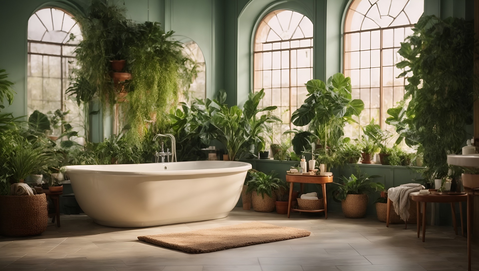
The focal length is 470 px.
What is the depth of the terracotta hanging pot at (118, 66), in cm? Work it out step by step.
Edge pixels: (110, 62), (125, 62)
Physical size ≈ 17.8 cm
Size in the image = 125 − 110 = 15 px
Distance = focal length × physical size / size in the image = 470 × 17.8 / 15 = 557.7 cm
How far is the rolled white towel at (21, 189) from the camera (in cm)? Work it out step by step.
Edge pixels: (10, 189), (35, 189)
Physical size ≈ 23.4 cm
Size in the image = 35 − 10 = 25 px
Distance = focal length × physical size / size in the image = 470 × 23.4 / 25 = 439.9 cm
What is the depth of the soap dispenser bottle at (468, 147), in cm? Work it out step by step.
Edge pixels: (468, 139), (468, 154)
Physical size ≈ 13.5 cm
Size in the image = 154 − 139 = 15 px
Distance = focal length × physical size / size in the image = 470 × 13.5 / 15 = 423.0 cm
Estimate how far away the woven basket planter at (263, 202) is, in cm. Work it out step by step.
Edge pixels: (251, 201), (275, 201)
Physical size ≈ 30.4 cm
Size in the image = 275 − 251 = 24 px
Distance = focal length × physical size / size in the image = 470 × 30.4 / 24 = 595.3 cm
